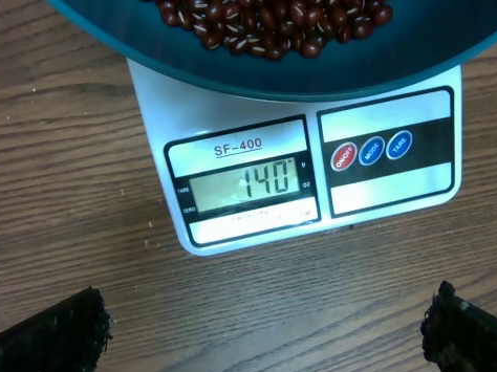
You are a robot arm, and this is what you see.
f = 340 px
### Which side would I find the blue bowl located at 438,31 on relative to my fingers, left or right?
Right for the blue bowl located at 438,31.

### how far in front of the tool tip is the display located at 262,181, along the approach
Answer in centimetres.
8.5 centimetres ahead.

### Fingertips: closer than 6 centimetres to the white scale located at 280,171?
No.

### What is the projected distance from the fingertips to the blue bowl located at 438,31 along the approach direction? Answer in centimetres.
Approx. 4.5 centimetres.

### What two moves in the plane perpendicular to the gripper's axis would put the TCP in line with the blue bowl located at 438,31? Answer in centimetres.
It's 5.2 centimetres right and 7.0 centimetres up.

